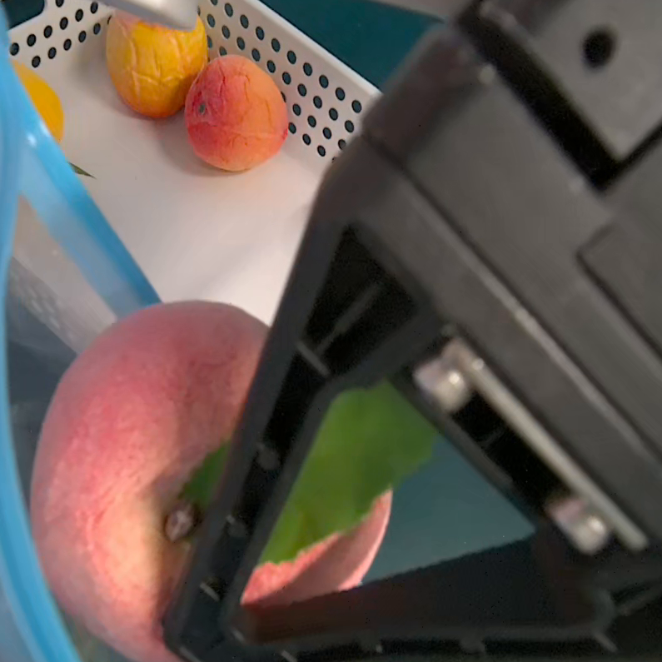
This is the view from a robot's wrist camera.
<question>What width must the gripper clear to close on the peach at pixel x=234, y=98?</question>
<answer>around 0.068 metres</answer>
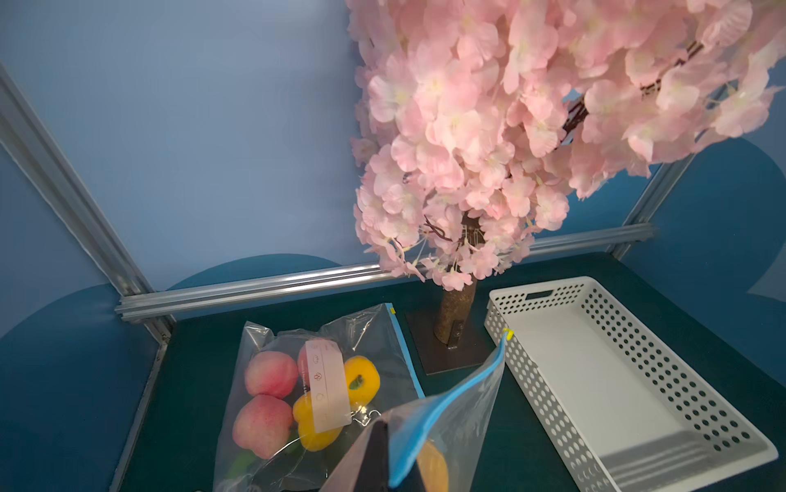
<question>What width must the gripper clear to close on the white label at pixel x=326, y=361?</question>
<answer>around 0.048 metres</answer>
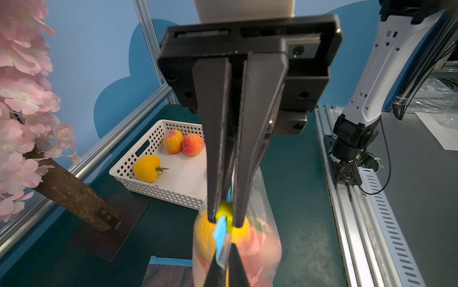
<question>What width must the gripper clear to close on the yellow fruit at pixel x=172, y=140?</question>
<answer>around 0.063 metres</answer>
